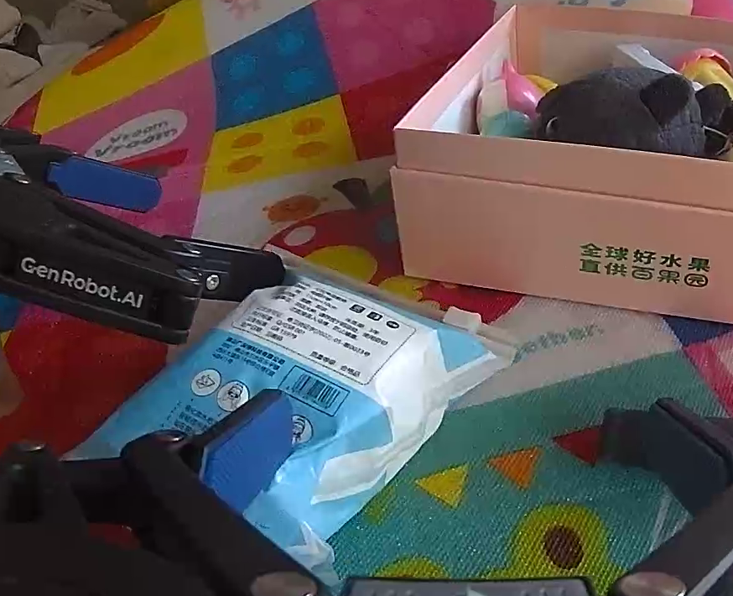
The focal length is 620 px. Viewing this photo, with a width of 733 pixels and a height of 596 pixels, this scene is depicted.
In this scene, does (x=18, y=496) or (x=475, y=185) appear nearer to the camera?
(x=18, y=496)

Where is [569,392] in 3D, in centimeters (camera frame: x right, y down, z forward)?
(6.8, 3.3, 20.4)

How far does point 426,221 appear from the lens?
243mm

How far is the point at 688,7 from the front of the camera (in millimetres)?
357

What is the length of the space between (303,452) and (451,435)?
0.070 meters

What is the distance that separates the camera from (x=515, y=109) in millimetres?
289

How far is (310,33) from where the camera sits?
1.505 feet

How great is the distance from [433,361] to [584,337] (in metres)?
0.072

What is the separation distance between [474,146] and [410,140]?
0.081ft

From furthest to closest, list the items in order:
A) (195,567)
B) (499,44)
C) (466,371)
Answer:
(499,44) → (466,371) → (195,567)

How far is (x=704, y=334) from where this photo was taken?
0.691 ft

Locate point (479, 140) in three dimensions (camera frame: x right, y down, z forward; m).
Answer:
(0.039, -0.055, 0.212)

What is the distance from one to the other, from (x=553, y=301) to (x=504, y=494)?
0.091 m

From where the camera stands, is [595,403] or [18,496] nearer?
[18,496]

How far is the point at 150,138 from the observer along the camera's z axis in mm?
454

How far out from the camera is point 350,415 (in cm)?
16.1

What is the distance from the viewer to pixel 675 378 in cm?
19.8
